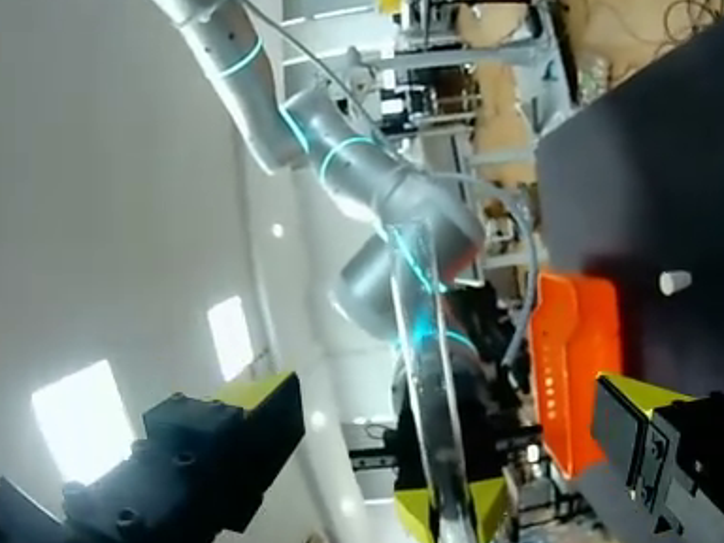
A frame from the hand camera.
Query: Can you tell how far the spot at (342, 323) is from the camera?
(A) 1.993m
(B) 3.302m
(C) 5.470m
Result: C
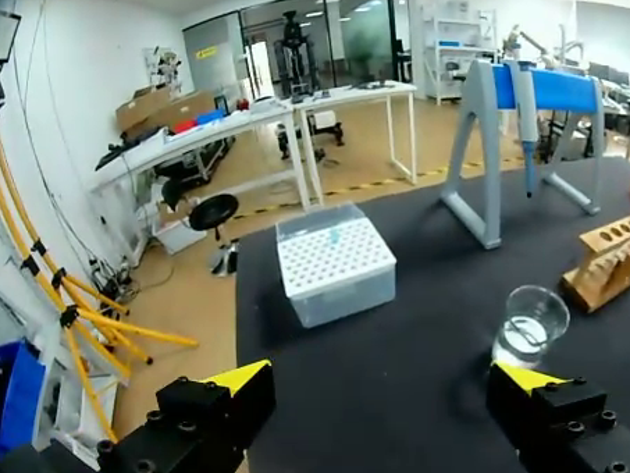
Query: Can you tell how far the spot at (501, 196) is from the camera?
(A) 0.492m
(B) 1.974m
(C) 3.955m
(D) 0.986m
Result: A
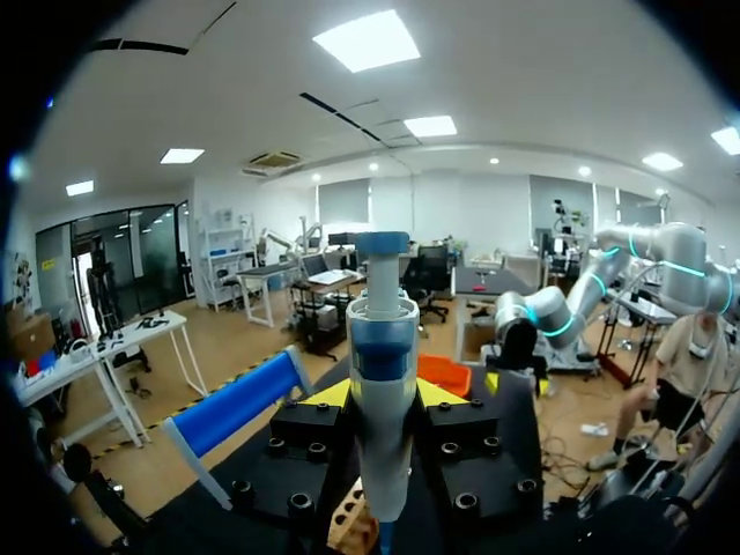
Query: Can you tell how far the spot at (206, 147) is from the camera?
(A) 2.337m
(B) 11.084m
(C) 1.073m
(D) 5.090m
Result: A
